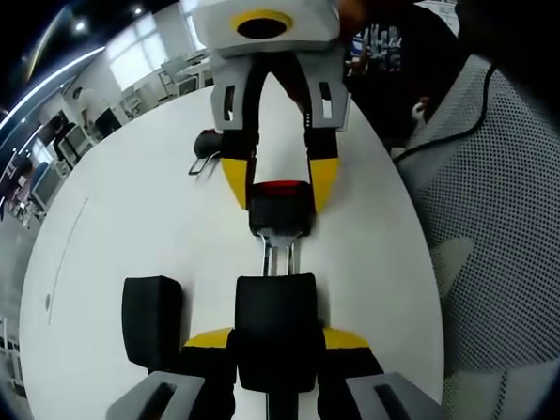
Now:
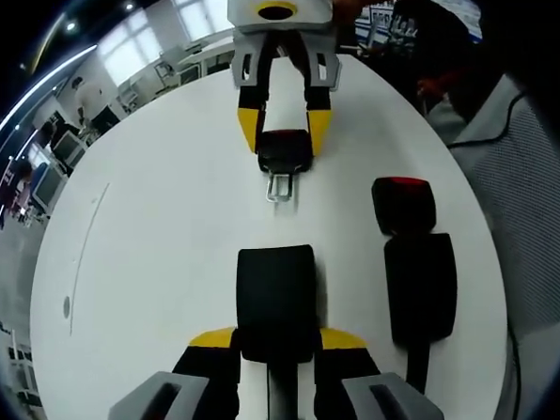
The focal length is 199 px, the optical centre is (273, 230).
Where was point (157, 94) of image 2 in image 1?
[159, 101]
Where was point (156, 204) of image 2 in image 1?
[108, 218]
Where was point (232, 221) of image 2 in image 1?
[147, 238]
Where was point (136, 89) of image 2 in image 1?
[140, 95]
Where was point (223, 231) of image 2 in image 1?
[140, 246]
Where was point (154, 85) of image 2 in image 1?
[157, 92]
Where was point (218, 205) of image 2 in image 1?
[142, 223]
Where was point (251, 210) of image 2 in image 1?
[160, 230]
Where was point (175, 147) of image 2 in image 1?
[132, 168]
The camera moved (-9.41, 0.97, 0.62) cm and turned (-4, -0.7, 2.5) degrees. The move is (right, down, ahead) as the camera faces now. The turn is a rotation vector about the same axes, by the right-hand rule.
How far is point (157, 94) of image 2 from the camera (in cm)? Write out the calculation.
Same point in image 1: (159, 101)
Lens distortion: too large to triangulate
Depth by eye ~ 287.8 cm
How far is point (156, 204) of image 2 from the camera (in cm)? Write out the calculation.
Same point in image 1: (108, 218)
Lens distortion: too large to triangulate
Depth by eye ~ 20.8 cm
